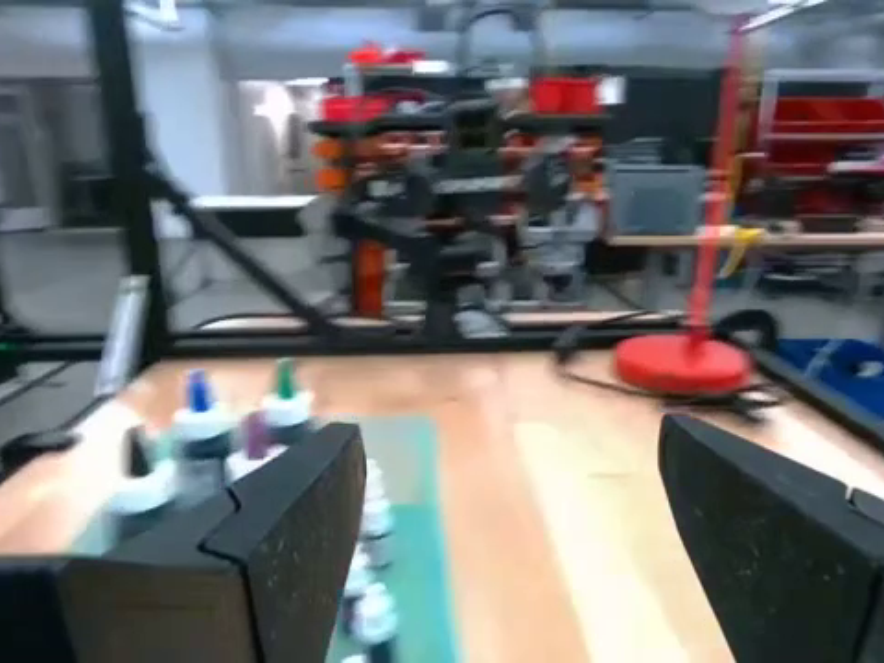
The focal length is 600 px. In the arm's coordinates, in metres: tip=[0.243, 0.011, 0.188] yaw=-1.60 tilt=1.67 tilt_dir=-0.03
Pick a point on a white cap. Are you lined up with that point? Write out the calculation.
White cap: at (374, 625)
Spot straight below the gripper: below the image
Gap right in the image ~ -0.054 m
Gap up in the image ~ 0.136 m
Image right, in the arm's axes = (cos(yaw), sin(yaw)) = (cos(-1.60), sin(-1.60)) = (-0.029, -1.000)
Image up, in the arm's axes = (-sin(yaw), cos(yaw)) = (1.000, -0.029)
Move = gap right * image right + gap up * image up = -0.054 * (-0.029, -1.000) + 0.136 * (1.000, -0.029) = (0.138, 0.050) m
Goal = tip + move = (0.243, 0.011) + (0.138, 0.050) = (0.381, 0.061) m
Length of the move = sqrt(0.138**2 + 0.050**2) = 0.147 m
Lined up (within 0.02 m)? 0.147 >= 0.02, so no
